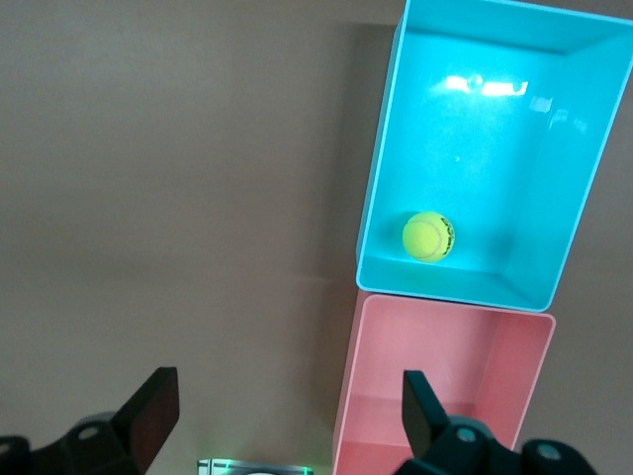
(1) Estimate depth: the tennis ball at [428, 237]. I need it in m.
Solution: 0.479
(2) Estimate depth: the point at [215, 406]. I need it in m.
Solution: 0.615
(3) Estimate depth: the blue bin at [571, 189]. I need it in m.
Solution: 0.446
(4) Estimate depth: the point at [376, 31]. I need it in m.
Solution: 0.463
